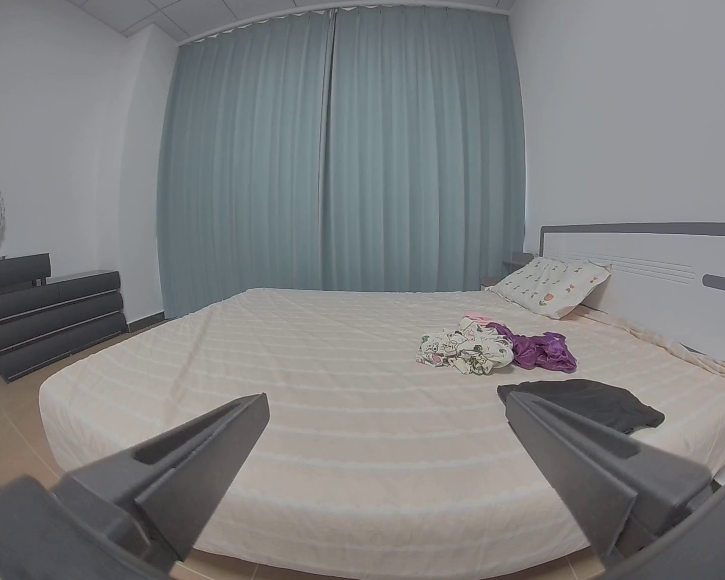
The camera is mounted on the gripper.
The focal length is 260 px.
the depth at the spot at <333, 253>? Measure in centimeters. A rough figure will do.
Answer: About 203 cm
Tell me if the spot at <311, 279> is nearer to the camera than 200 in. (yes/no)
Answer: Yes
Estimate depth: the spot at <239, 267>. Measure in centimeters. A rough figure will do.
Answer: About 213 cm
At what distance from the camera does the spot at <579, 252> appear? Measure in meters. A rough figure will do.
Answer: About 1.13 m
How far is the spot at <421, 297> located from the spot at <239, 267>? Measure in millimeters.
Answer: About 1545 mm
